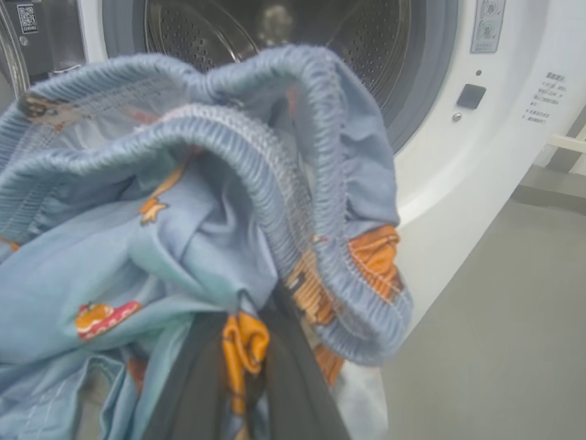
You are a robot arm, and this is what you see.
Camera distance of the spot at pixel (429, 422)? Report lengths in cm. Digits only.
53.5

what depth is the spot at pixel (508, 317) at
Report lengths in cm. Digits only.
77.1

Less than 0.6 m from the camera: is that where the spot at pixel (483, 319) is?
no

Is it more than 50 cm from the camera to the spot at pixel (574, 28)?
no

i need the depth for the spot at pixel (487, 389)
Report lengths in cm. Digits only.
60.7

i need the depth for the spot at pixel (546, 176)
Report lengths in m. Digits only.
1.378

